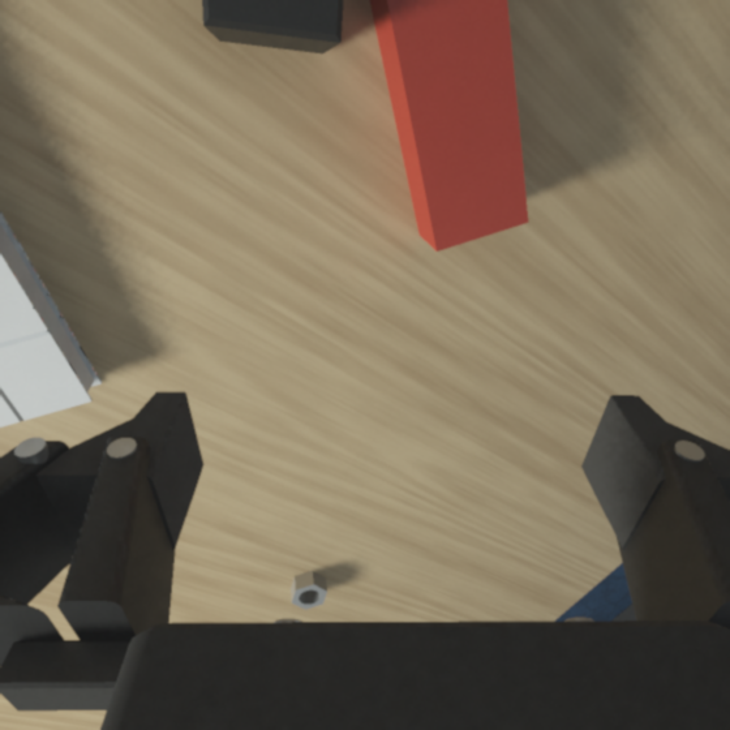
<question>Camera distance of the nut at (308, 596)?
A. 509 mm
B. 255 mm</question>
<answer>B</answer>
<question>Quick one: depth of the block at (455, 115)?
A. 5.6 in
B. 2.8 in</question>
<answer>A</answer>
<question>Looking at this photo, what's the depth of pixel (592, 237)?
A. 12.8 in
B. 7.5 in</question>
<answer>B</answer>
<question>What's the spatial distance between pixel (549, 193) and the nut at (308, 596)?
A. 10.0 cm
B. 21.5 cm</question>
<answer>B</answer>
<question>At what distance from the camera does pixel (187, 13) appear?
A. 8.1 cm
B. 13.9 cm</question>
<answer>B</answer>
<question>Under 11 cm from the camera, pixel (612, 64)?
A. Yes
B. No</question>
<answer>B</answer>
